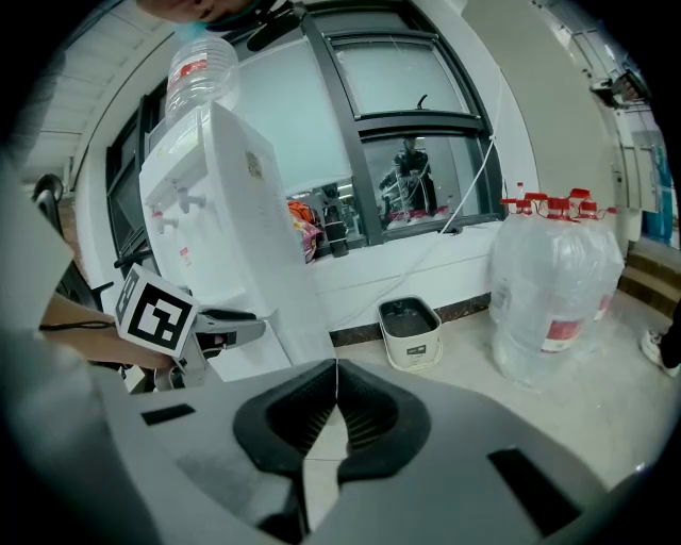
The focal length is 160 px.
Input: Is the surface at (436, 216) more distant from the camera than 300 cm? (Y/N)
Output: N
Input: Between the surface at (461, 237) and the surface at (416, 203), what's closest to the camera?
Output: the surface at (461, 237)
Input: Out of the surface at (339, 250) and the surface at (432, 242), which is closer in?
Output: the surface at (432, 242)
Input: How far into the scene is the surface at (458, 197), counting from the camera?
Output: 103 cm
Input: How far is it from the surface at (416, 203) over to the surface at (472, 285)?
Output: 74 cm
